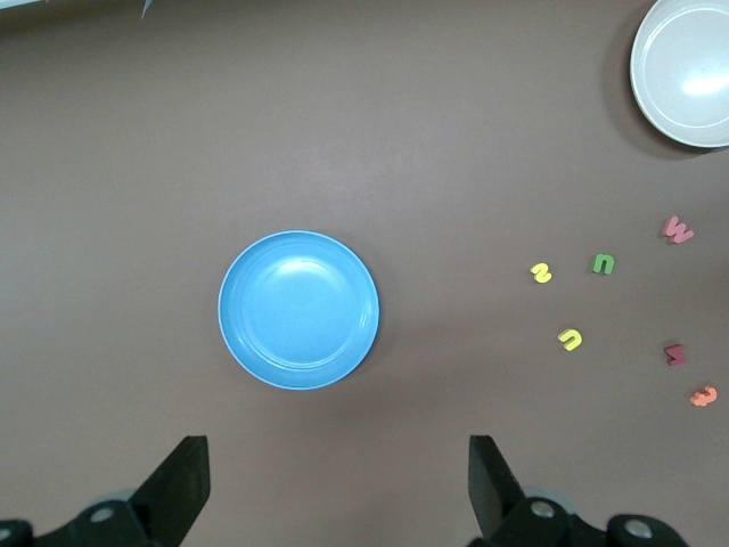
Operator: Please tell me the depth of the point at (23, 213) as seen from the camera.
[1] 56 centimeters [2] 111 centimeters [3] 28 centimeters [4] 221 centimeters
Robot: 1
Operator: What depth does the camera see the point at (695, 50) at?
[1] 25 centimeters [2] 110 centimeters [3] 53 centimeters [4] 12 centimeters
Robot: 3
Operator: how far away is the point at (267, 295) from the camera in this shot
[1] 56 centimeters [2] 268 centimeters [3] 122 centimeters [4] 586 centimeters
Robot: 1
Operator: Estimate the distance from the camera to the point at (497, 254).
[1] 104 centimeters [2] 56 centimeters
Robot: 2
